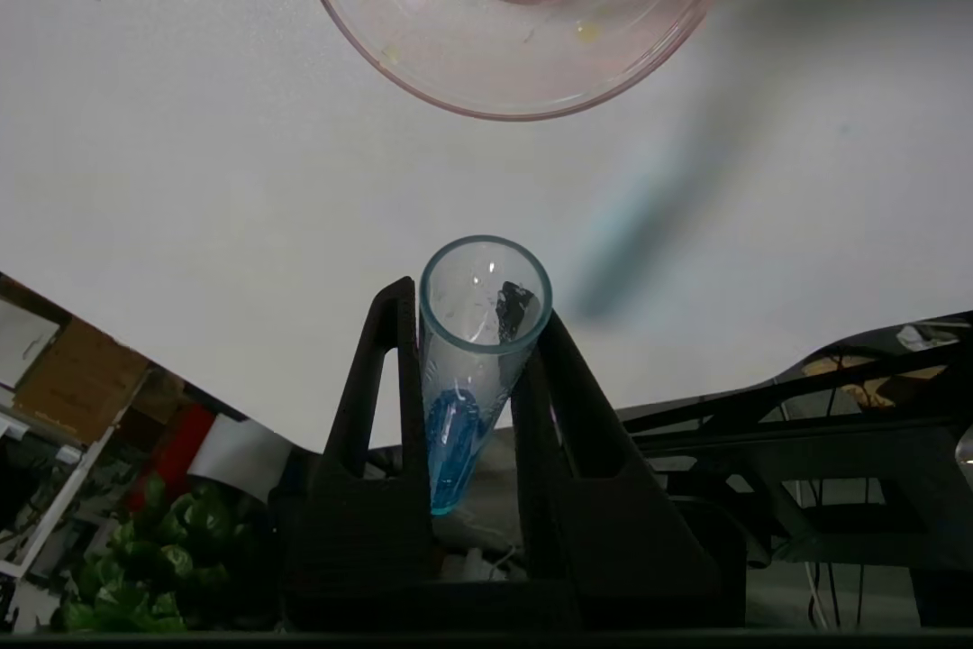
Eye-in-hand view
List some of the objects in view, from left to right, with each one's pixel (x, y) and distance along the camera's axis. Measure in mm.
cardboard box: [79, 386], 2142 mm
green potted plant: [198, 560], 1971 mm
white paper sheet: [247, 456], 2307 mm

